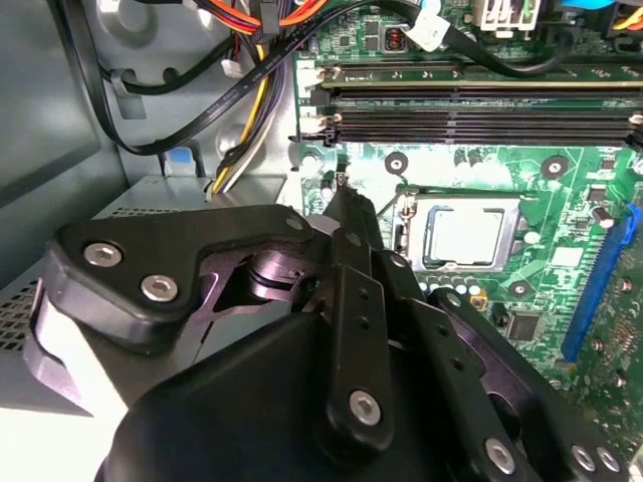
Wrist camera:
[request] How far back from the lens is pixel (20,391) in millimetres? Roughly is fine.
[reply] ~105 mm
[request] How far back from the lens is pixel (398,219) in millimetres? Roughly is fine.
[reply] ~215 mm
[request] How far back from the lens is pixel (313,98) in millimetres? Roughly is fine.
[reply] ~167 mm
